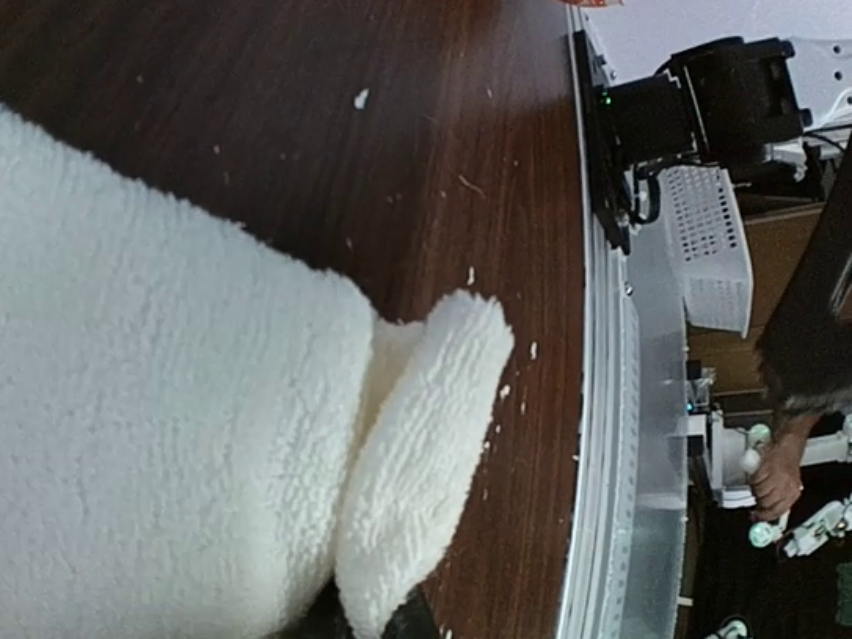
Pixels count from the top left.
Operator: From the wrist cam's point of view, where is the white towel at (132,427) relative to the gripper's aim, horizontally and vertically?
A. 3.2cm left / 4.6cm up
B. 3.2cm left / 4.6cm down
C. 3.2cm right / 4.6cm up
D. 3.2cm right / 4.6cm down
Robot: A
